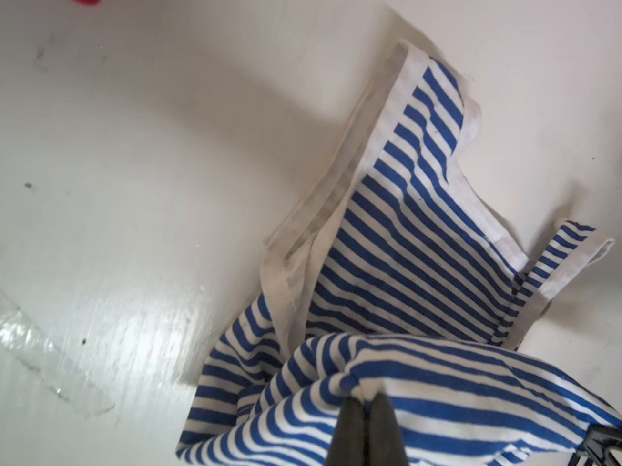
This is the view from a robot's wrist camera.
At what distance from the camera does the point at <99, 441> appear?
16.9 cm

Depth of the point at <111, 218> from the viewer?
14.3 cm

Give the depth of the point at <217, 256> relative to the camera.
16.0 cm

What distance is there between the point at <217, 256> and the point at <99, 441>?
9.7 cm

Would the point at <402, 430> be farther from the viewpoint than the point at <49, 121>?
no

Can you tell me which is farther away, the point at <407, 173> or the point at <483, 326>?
the point at <483, 326>

